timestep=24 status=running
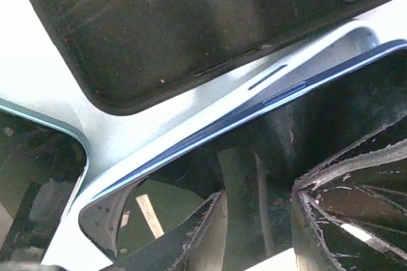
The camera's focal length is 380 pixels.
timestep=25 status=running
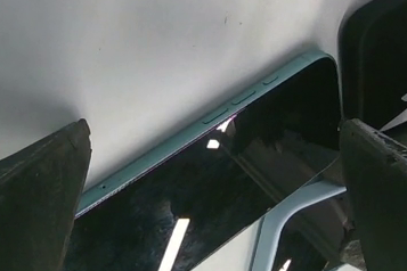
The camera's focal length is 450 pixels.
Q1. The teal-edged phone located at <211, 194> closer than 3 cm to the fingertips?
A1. no

